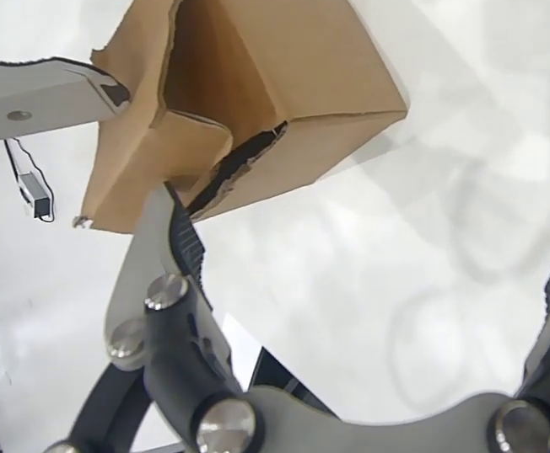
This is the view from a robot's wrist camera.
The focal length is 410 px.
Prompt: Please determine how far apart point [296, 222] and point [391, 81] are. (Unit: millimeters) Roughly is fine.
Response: 102 mm.

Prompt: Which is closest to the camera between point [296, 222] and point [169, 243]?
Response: Point [169, 243].

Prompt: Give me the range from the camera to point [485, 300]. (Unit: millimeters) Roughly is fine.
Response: 169 mm.

